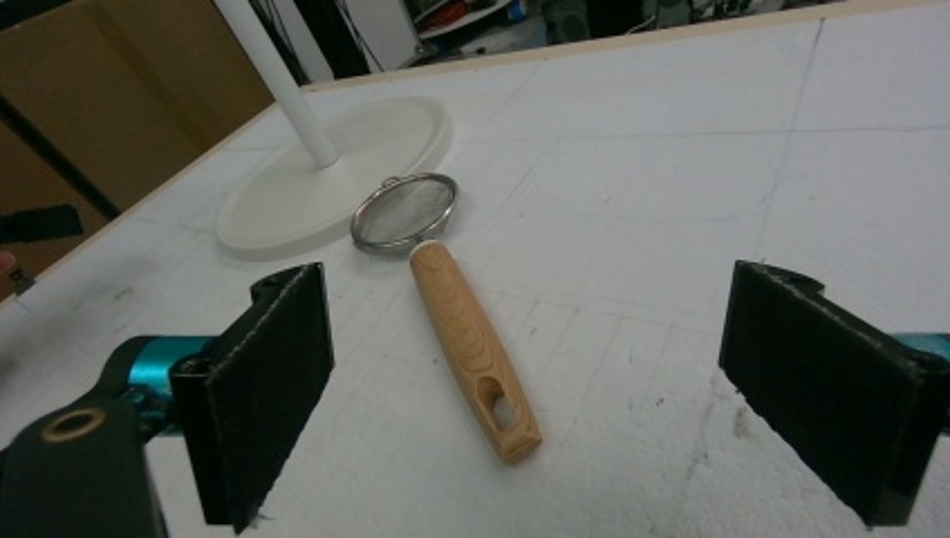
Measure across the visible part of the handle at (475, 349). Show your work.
Actual size ≈ 2.0 cm
Endpoints: (450, 362), (496, 339)
Apparent size = √((496 - 450)² + (362 - 339)²) = 51 px
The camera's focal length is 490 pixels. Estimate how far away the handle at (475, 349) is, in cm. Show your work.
Distance = focal length · actual size / apparent size = 490 · 2.0 / 51 = 19.2 cm
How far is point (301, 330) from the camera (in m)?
0.09
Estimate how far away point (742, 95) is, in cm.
27.7
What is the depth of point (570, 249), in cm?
23.4
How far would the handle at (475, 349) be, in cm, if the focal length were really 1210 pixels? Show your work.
Distance = focal length · actual size / apparent size = 1210 · 2.0 / 51 = 47.5 cm
